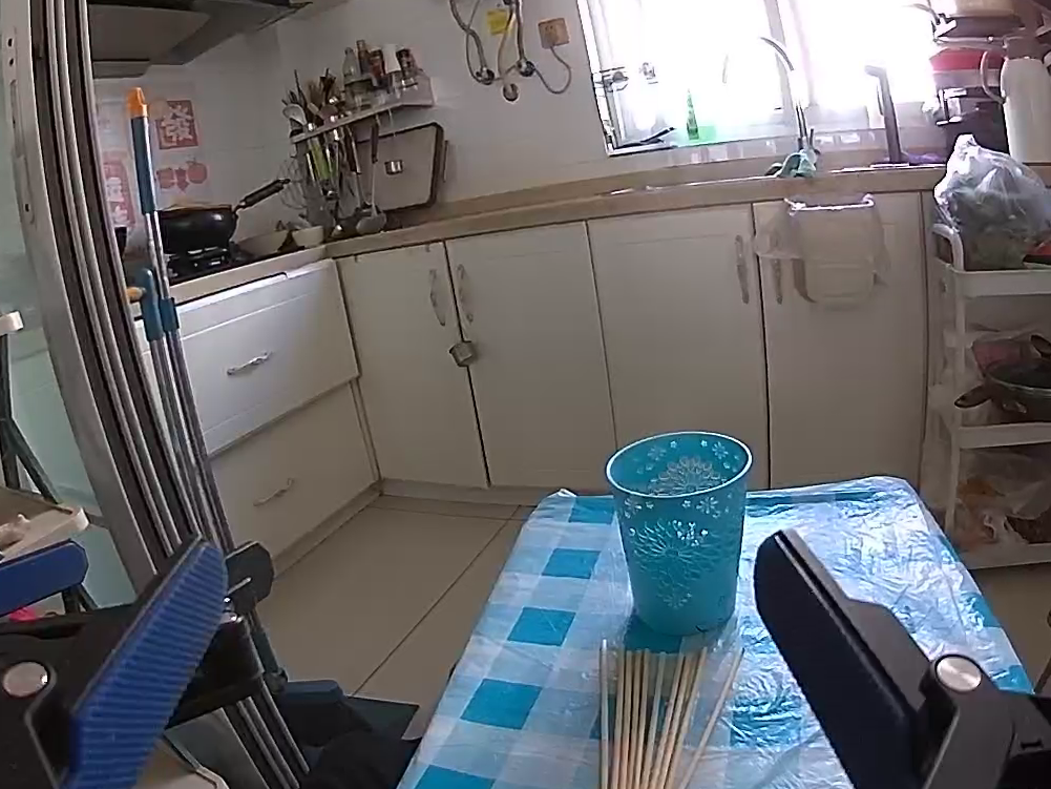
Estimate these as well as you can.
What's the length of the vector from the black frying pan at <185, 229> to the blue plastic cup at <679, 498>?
1520 millimetres
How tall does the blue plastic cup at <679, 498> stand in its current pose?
149 millimetres
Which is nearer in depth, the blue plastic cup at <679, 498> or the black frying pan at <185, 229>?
the blue plastic cup
